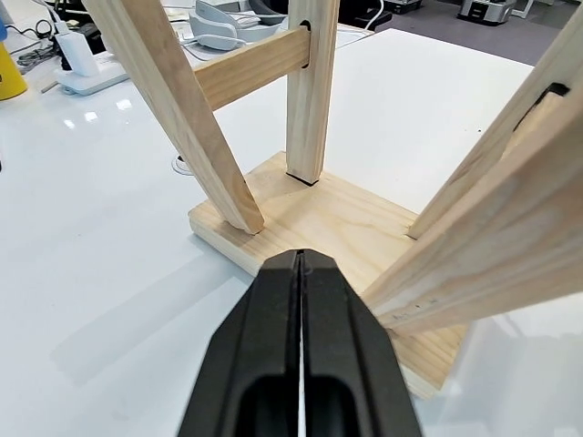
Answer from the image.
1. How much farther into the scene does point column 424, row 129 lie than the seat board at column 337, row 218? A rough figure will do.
0.16m
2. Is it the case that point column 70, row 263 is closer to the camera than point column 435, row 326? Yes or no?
No
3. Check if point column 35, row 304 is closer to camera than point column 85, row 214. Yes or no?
Yes
